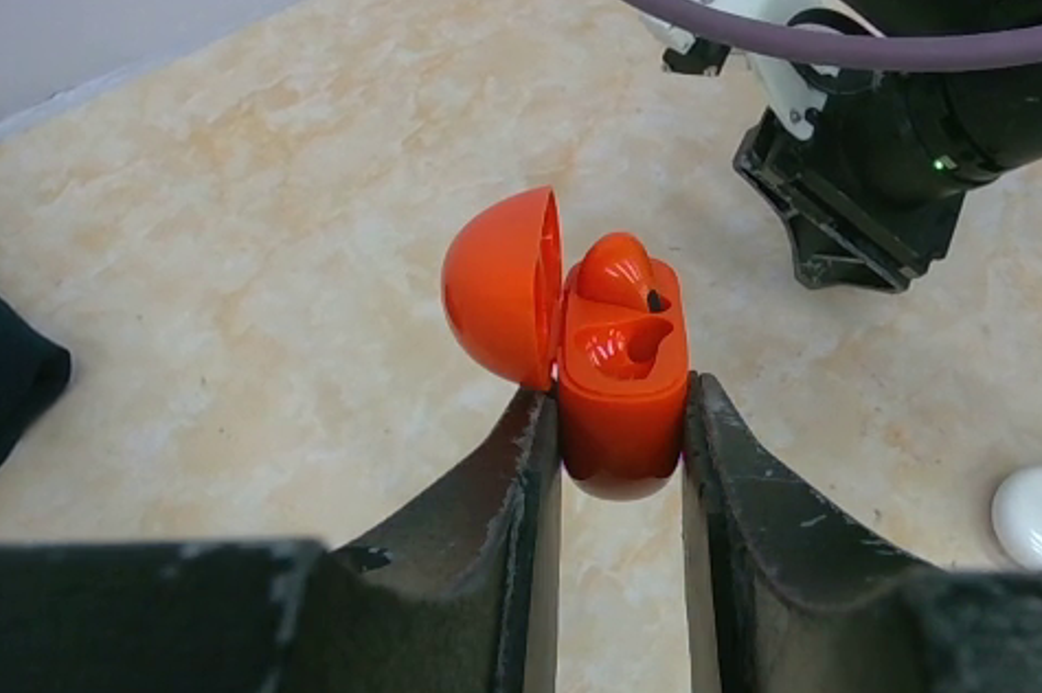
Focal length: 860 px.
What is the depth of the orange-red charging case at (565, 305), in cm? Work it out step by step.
Physical span ≈ 4.6 cm
Edges: (486, 211), (679, 440)
Span in the image = sqrt((679 - 486)^2 + (440 - 211)^2) = 299 px
Distance from the camera = focal length * physical span / span in the image = 860 * 4.6 / 299 = 13.2 cm
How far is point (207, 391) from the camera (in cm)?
43.1
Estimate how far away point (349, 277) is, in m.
0.470
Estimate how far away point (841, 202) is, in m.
0.350
